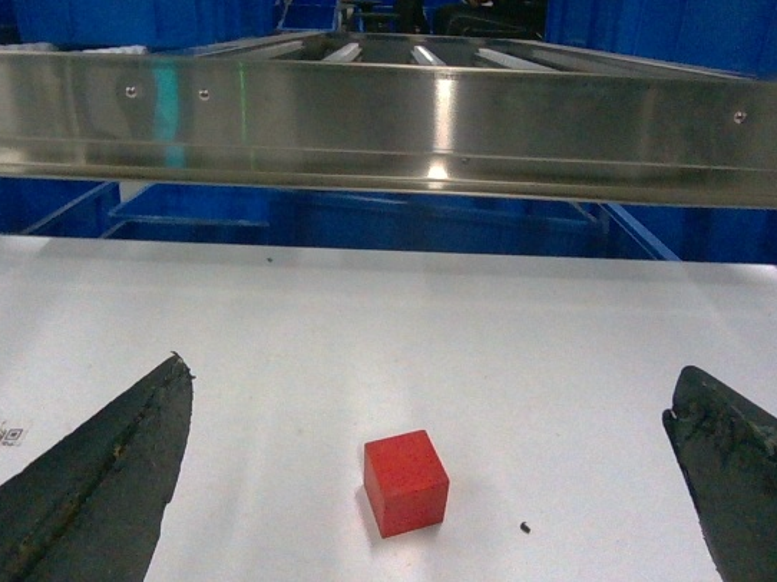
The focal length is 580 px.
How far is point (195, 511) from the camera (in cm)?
30.8
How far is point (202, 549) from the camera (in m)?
0.29
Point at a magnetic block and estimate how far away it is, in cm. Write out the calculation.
Position in the image: (407, 482)
Endpoints: (393, 436), (418, 527)
Apparent span = √((418 − 393)² + (527 − 436)²) = 94 px
Actual span ≈ 4.7 cm
Depth = focal length × actual span ÷ apparent span = 580 × 4.7 ÷ 94 = 29.0 cm
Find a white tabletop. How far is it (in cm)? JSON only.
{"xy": [337, 323], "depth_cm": 45.1}
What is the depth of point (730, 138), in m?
0.45
